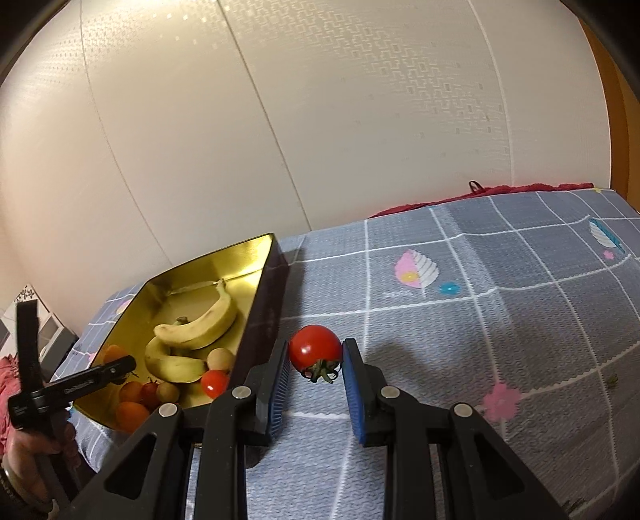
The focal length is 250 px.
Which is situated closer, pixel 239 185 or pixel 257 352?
pixel 257 352

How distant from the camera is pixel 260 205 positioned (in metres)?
0.441

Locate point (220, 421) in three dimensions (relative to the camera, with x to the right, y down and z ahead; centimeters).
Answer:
(-2.9, 4.4, 6.3)

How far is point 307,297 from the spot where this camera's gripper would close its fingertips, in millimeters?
154

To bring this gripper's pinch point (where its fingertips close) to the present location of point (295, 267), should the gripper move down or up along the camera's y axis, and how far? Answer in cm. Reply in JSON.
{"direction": "up", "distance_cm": 5.2}

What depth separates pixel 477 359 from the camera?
0.151 metres

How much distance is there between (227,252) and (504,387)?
1.206 feet

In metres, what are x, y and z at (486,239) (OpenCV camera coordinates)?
(0.214, -0.049, 0.250)

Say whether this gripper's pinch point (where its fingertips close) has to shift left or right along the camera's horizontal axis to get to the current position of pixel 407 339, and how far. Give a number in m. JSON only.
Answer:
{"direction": "right", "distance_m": 0.077}

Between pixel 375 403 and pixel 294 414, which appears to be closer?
pixel 375 403

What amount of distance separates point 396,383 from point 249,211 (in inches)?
15.76

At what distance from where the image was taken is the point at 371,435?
6.6 centimetres

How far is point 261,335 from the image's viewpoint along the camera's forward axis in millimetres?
210

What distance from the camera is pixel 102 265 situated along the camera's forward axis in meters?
0.640

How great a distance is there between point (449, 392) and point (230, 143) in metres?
0.462

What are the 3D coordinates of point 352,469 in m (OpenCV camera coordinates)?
(0.025, 0.123, 0.123)

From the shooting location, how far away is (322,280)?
0.298m

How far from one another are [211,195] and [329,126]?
0.264 metres

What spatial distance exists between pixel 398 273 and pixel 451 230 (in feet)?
0.357

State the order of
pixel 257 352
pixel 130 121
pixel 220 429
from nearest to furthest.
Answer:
pixel 220 429 < pixel 257 352 < pixel 130 121

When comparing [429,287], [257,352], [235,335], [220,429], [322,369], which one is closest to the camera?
[220,429]

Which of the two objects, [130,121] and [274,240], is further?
[130,121]

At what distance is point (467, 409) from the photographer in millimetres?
65

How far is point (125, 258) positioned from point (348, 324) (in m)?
0.724

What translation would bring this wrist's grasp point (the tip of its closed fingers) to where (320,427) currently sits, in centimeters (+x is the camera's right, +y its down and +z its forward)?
(0.3, 7.2, 2.7)

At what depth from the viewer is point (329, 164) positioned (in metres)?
0.375

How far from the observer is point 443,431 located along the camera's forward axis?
0.062m
